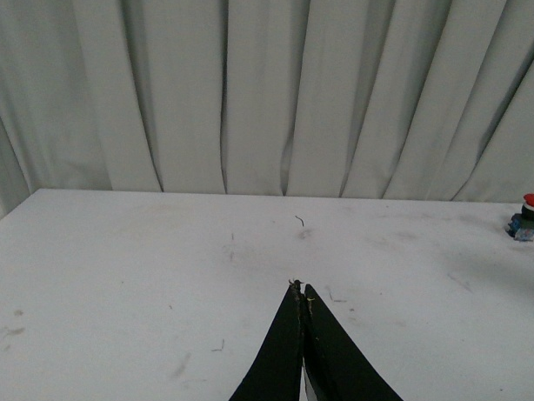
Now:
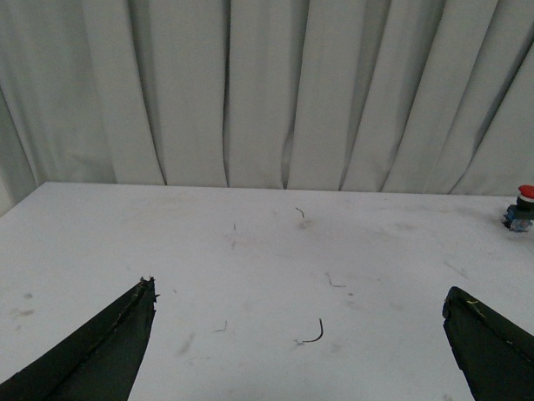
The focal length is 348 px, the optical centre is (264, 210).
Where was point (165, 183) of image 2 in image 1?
[162, 190]
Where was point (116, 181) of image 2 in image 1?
[111, 188]
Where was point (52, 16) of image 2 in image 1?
[43, 21]
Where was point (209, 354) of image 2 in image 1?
[205, 376]
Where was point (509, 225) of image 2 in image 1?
[513, 234]
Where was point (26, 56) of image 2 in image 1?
[17, 61]
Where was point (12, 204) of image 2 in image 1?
[4, 213]
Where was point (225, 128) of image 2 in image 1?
[223, 134]
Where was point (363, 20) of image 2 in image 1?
[365, 25]
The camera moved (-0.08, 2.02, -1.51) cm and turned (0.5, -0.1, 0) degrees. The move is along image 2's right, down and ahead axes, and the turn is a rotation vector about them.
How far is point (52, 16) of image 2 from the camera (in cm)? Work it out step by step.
Same point in image 1: (43, 21)
Lens distortion: small
With the camera's turn undone = (43, 21) rotated by (-0.5, 0.1, 0) degrees = (45, 25)
Shift in y = 25 - 16 = 9 px, too small to triangulate
Estimated depth ~ 51.7 cm
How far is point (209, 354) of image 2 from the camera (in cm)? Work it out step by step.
Same point in image 1: (205, 376)
Lens distortion: small
With the camera's turn undone = (205, 376) rotated by (-0.5, 0.1, 0) degrees = (205, 380)
Shift in y = 380 - 354 = 26 px
Pixels from centre = 380 - 210 = 170 px
Depth = (focal length * move down - pixels from centre * move ahead) / shift = (348 * 2.02 - 170 * (-1.51)) / 26 = (702.96 - (-256.7)) / 26 = 959.66 / 26 = 36.9 cm
